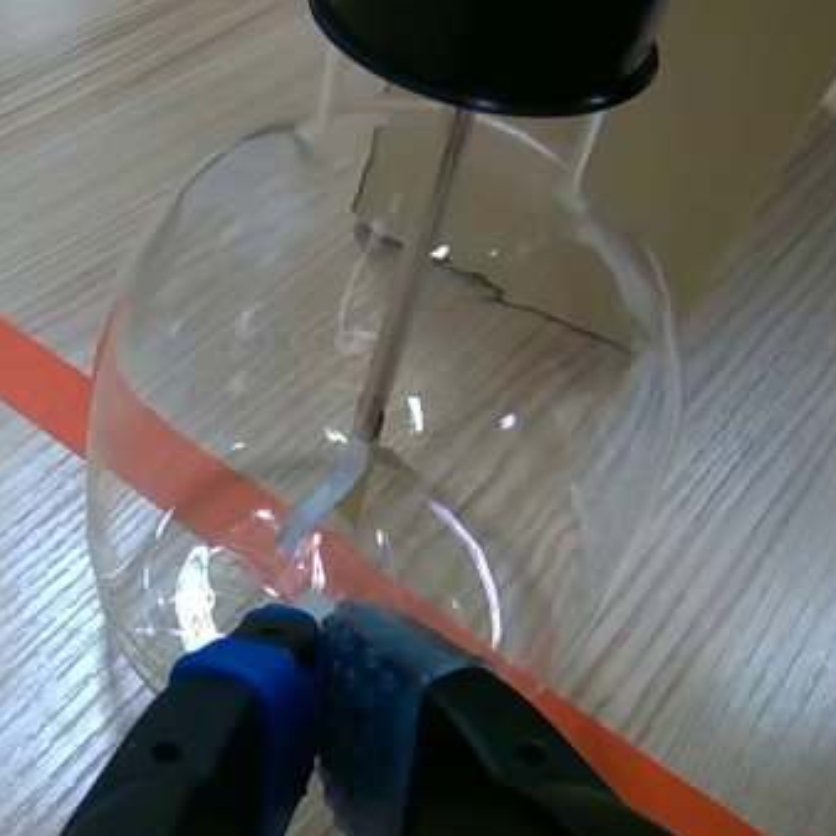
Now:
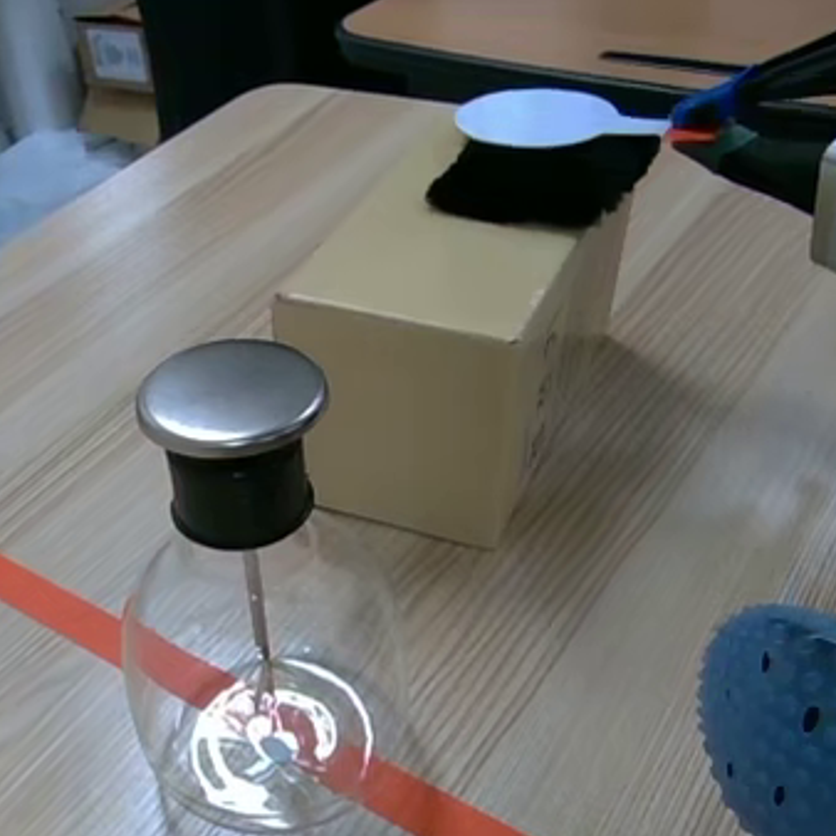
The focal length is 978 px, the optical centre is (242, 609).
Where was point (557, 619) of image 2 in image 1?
[774, 473]
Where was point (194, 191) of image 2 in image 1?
out of view
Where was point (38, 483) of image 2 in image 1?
out of view
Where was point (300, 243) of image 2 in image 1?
out of view
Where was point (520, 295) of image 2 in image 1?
out of view
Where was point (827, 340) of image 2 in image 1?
out of view
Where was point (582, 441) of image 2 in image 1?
[786, 224]
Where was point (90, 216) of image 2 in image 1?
out of view
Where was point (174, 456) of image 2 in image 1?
out of view
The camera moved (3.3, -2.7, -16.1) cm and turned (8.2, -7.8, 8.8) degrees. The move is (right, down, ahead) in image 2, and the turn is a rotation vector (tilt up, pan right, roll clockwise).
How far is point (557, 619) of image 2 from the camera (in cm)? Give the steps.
Same point in image 1: (774, 473)
Lens distortion: small
Without the rotation = (774, 473) rotated by (-8.2, 7.8, -8.8) degrees = (931, 512)
Parallax in x = 931 - 557 = 374 px
Pixels from centre = 931 - 242 = 689 px
Depth = (focal length × move right - pixels from centre × move ahead) / parallax = (978 × 3.3 - 689 × (-16.1)) / 374 = (3227.4 - (-11092.9)) / 374 = 14320.3 / 374 = 38.3 cm
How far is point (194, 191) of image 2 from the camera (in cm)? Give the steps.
Same point in image 1: out of view, so can't triangulate
Depth ≈ 67.4 cm
